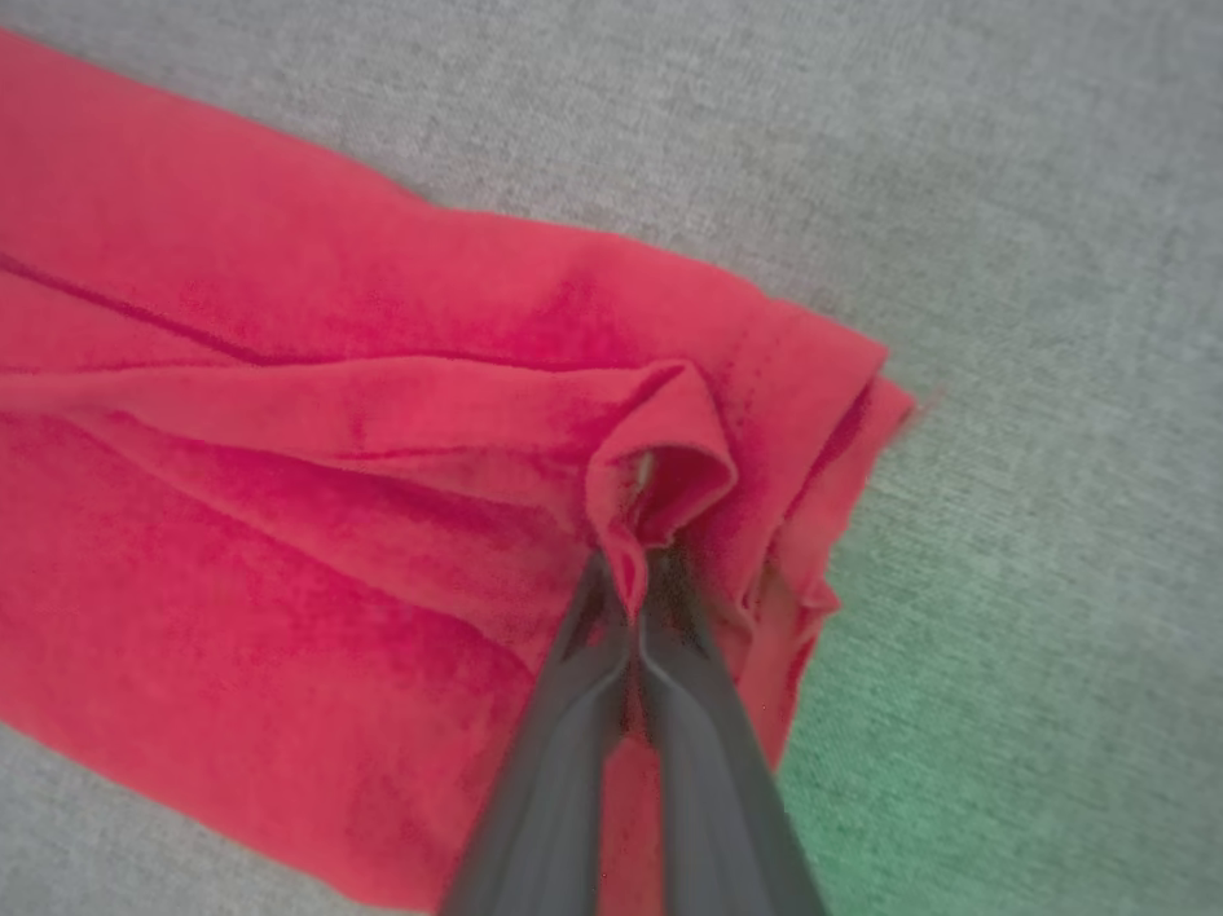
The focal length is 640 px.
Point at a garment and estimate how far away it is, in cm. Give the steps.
Location: (241, 413)
Endpoints: (153, 798), (364, 167)
Size in the image = sqrt((364 - 153)**2 + (798 - 167)**2) = 665 px
Real size ~ 11.6 cm
Depth = focal length * real size / size in the image = 640 * 11.6 / 665 = 11.2 cm
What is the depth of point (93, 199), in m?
0.109
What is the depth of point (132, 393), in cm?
10.6
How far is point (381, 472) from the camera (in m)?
0.104
